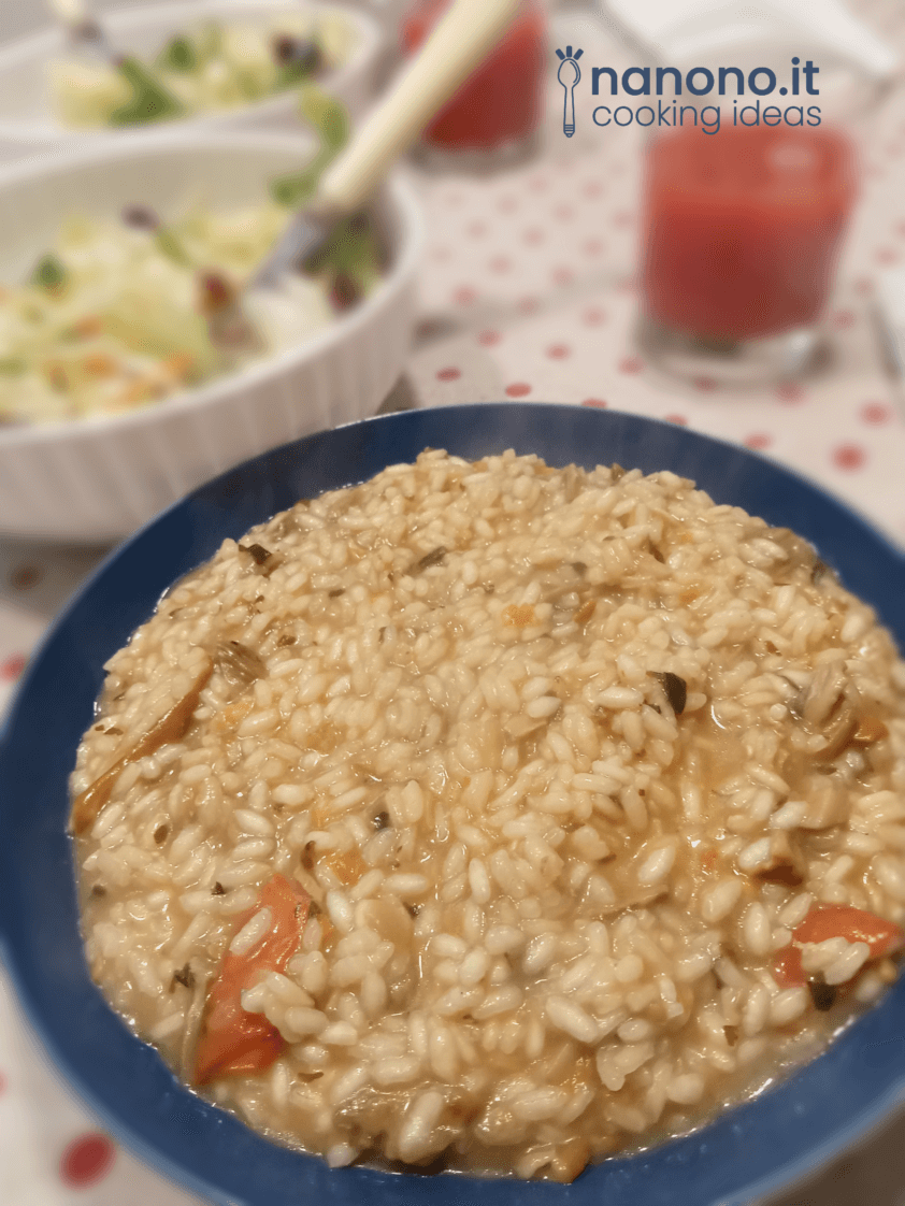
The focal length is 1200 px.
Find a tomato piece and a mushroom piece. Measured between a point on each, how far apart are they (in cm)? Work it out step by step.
Tomato piece: at (243, 972), depth ≈ 23.9 cm
Mushroom piece: at (138, 751), depth ≈ 26.4 cm
Gap in the image plane ≈ 4.9 cm
Depth gap = 26.4 − 23.9 = 2.5 cm
Total distance = √(gap in the image plane² + depth gap²) = √(4.9² + 2.5²) = 5.5 cm
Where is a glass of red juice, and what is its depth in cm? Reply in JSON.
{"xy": [741, 247], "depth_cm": 38.0}
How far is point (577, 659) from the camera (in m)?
0.26
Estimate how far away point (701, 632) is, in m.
0.26
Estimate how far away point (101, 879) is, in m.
0.25
